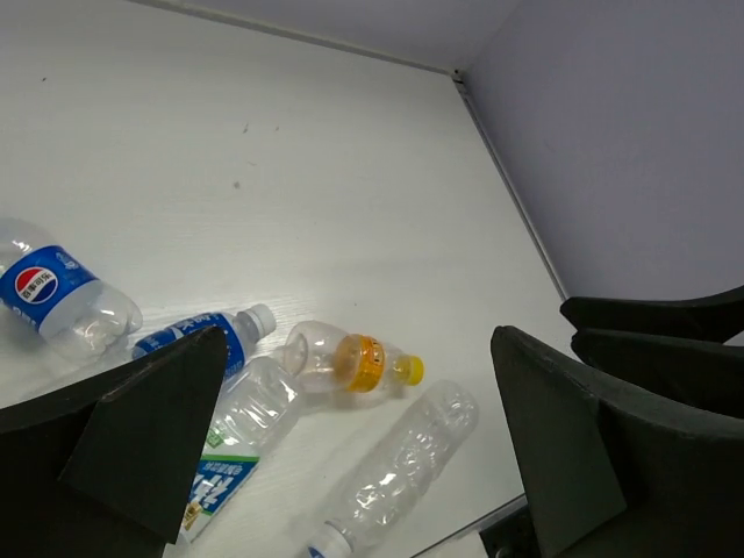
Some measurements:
If a robot that mixes up left and right were told to grab the one on the right in this view, which of the white cap located at (323, 537) or the Pepsi bottle located at (86, 319) would it grab? Answer: The Pepsi bottle
To approach the white cap located at (323, 537) from the side away from the Pepsi bottle located at (86, 319), do I come in from the right or left, in the camera view? Answer: Right
